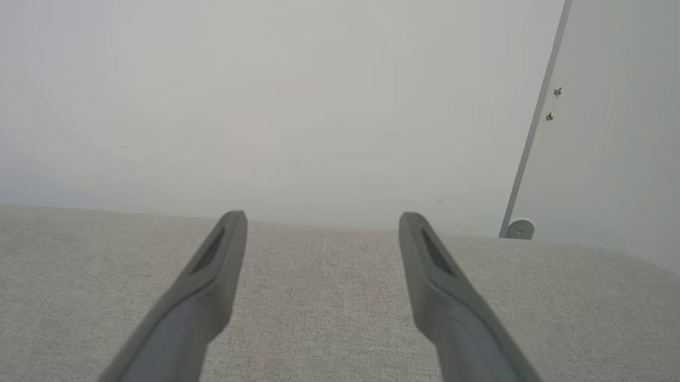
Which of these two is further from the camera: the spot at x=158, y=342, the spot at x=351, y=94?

The spot at x=351, y=94

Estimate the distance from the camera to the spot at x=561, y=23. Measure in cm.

49.7 centimeters

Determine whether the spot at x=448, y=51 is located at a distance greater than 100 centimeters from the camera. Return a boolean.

False

